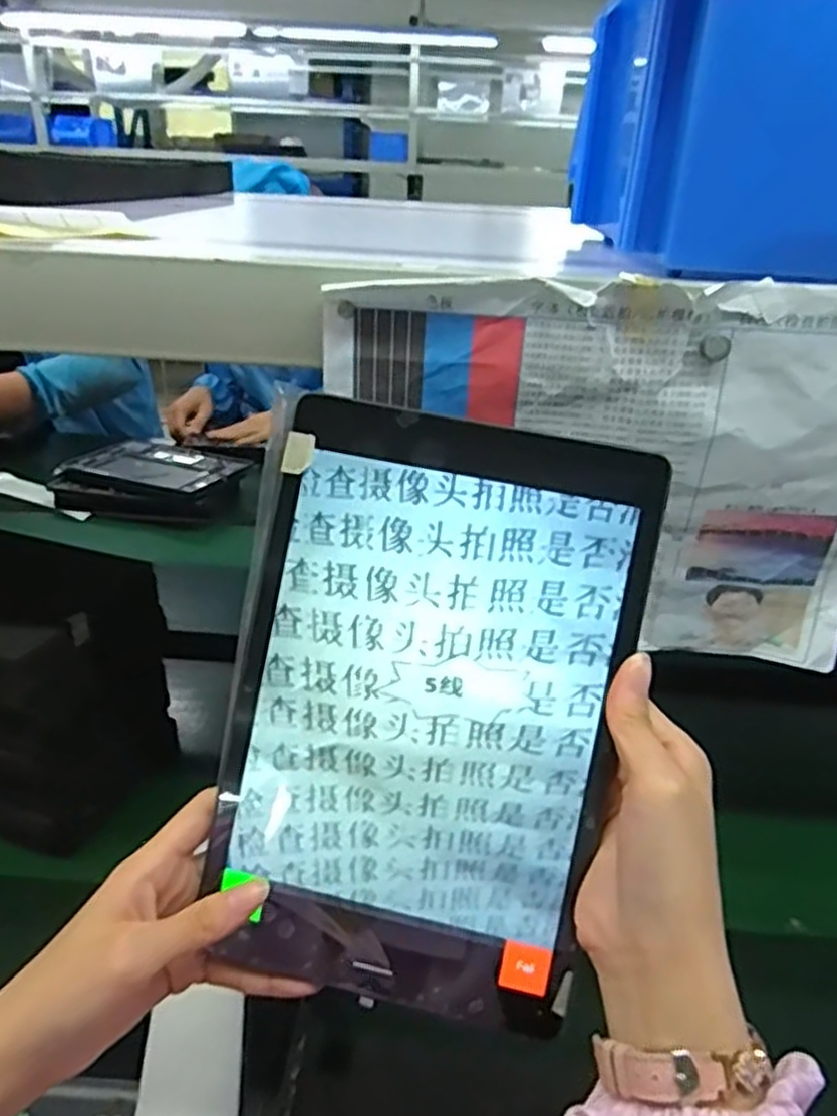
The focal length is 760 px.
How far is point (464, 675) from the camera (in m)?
0.34
